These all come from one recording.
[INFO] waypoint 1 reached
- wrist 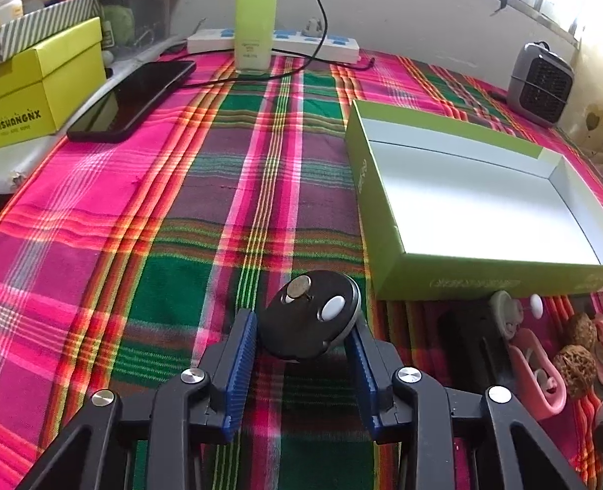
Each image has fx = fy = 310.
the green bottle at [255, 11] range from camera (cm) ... 25.6
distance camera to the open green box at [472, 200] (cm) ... 20.1
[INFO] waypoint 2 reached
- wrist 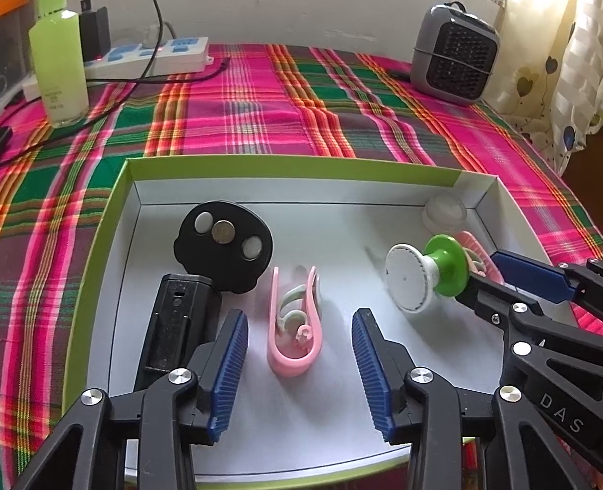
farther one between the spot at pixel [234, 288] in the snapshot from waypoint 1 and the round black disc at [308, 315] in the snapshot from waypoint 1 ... spot at pixel [234, 288] in the snapshot from waypoint 1
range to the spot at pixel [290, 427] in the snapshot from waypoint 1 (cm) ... 10.3
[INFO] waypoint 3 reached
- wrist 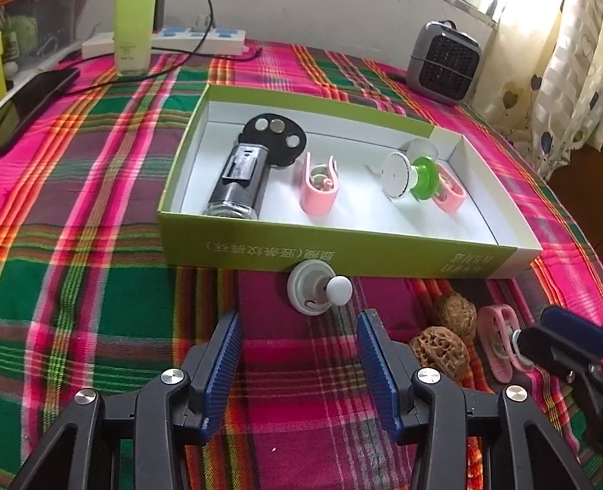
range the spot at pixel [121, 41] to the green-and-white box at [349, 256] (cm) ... 33.4
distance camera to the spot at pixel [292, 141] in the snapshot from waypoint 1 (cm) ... 22.2
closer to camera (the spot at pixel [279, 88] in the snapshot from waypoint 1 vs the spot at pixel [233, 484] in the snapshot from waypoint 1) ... spot at pixel [233, 484] in the snapshot from waypoint 1
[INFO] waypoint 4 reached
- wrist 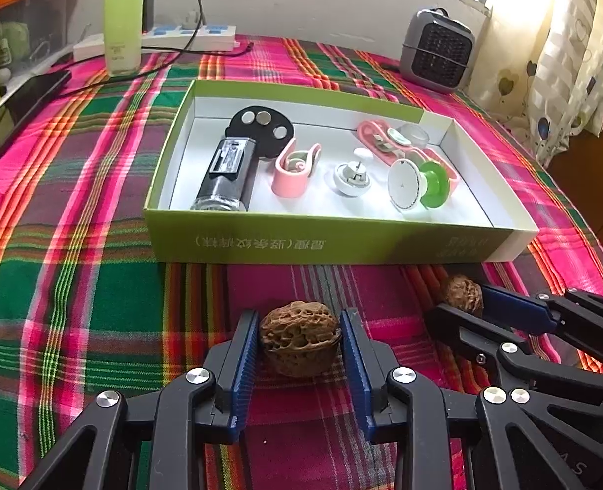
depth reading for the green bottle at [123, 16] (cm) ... 22.0
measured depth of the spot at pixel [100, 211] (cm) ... 15.1
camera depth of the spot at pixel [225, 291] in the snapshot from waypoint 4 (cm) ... 13.9
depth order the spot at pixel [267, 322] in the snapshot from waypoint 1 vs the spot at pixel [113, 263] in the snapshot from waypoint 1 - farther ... spot at pixel [113, 263] in the snapshot from waypoint 1
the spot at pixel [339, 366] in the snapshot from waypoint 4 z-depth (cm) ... 12.7
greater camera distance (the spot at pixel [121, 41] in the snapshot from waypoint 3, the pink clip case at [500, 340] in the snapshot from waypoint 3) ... spot at pixel [121, 41] in the snapshot from waypoint 3
